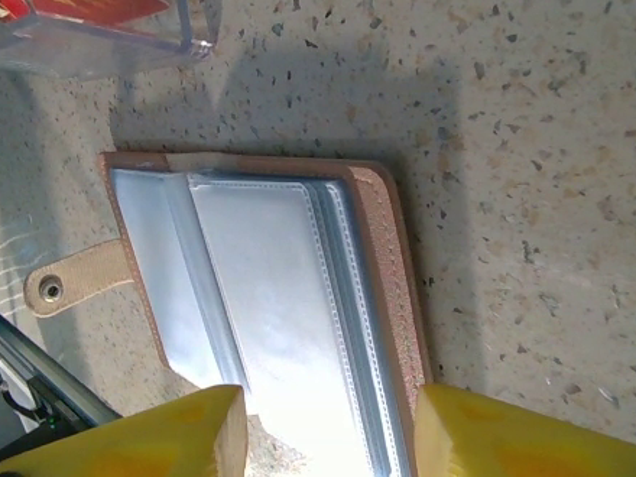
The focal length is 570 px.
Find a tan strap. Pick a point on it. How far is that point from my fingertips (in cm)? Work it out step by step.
Where the fingertips would meet: pixel (330, 412), depth ≈ 9.3 cm
Tan strap: pixel (90, 272), depth ≈ 25.4 cm
Forward = object depth - fingertip depth = 25.4 - 9.3 = 16.1 cm
Right of the fingertips ≈ -10.6 cm
Down from the fingertips ≈ -0.3 cm
Straight-line distance = √(forward² + right² + down²) = √(16.1² + (-10.6)² + (-0.3)²) = 19.3 cm
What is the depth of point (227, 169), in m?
0.173
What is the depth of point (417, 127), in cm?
12.3
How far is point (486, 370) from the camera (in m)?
0.133
